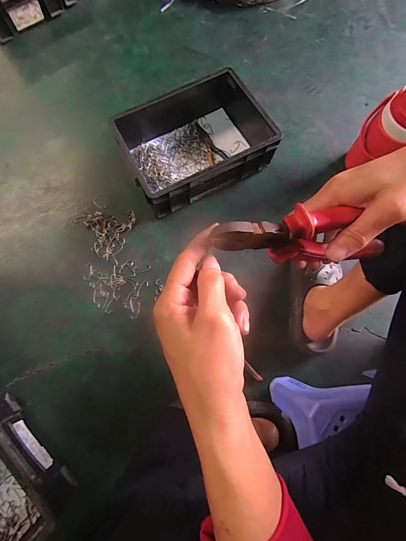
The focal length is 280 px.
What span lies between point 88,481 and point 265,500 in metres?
0.500

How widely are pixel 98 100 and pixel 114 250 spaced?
49.3 cm

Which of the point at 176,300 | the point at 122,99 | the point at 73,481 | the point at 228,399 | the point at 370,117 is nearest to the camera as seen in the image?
the point at 228,399

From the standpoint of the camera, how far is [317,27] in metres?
0.859

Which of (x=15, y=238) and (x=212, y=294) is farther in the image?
(x=15, y=238)

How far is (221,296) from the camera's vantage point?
19.2cm

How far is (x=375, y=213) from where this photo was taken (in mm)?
210

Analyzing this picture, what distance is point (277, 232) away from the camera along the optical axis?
0.218 m

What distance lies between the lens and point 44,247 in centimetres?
66.5

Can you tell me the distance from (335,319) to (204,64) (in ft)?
2.718

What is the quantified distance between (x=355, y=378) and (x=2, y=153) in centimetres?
103.1

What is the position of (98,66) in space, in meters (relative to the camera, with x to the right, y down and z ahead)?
(-0.336, -0.650, 0.826)

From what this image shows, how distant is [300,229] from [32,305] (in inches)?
24.86

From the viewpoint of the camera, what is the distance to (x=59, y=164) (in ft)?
2.376

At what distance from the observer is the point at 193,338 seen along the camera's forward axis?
0.582ft

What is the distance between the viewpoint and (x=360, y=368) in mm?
614

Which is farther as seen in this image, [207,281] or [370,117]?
[370,117]

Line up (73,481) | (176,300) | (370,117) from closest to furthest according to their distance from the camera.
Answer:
(176,300) → (73,481) → (370,117)

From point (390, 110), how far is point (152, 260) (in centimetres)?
58.5

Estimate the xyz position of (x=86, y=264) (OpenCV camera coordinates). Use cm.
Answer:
(-28.5, -1.7, 65.2)

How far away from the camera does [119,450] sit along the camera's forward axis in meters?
0.546

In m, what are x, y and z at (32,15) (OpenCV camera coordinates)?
(-0.551, -0.823, 0.812)

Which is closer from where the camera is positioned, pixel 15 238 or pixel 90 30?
pixel 15 238
